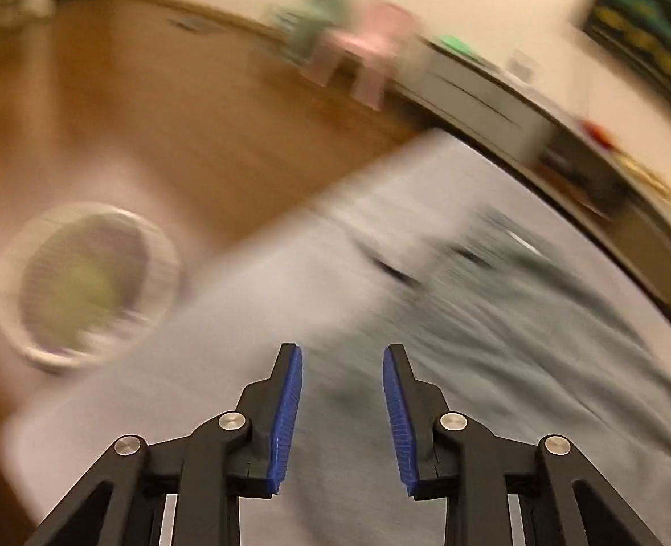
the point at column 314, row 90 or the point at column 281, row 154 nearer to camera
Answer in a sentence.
Between the point at column 314, row 90 and the point at column 281, row 154, the one more in the foreground is the point at column 281, row 154.
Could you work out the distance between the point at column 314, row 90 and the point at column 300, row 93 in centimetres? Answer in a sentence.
The straight-line distance between the point at column 314, row 90 and the point at column 300, row 93 is 10 centimeters.
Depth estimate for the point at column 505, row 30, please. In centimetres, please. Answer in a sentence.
From where the picture was taken, the point at column 505, row 30 is about 126 centimeters away.
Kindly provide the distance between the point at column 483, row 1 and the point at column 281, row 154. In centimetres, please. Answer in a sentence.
In the real scene, the point at column 483, row 1 and the point at column 281, row 154 are separated by 128 centimeters, point to point.
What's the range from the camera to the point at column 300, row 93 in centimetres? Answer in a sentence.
The depth of the point at column 300, row 93 is 157 centimeters.
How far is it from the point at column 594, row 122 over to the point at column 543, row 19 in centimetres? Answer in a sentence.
The 3D distance between the point at column 594, row 122 and the point at column 543, row 19 comes to 56 centimeters.
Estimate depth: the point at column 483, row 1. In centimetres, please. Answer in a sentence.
The depth of the point at column 483, row 1 is 122 centimeters.
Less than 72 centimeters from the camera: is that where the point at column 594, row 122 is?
no
